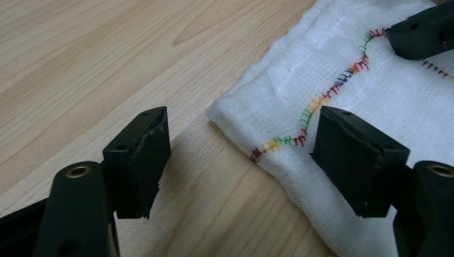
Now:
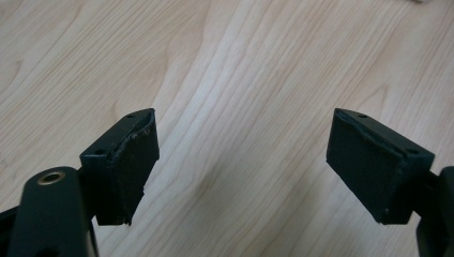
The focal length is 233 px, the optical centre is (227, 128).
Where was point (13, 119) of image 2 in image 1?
out of view
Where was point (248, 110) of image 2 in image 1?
out of view
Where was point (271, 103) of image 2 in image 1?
out of view
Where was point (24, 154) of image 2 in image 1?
out of view
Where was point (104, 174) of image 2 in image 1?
on the gripper
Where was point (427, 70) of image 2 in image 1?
out of view
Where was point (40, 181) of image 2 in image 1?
on the gripper
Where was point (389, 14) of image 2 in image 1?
out of view
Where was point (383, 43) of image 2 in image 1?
out of view
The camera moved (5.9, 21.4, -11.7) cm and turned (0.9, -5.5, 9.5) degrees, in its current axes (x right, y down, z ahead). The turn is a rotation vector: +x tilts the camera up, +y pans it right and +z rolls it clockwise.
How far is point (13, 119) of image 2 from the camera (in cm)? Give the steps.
Match in image 1: out of view, so can't triangulate
Depth ≈ 15.8 cm
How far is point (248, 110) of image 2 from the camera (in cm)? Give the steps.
Match in image 1: out of view, so can't triangulate
Depth ≈ 13.8 cm
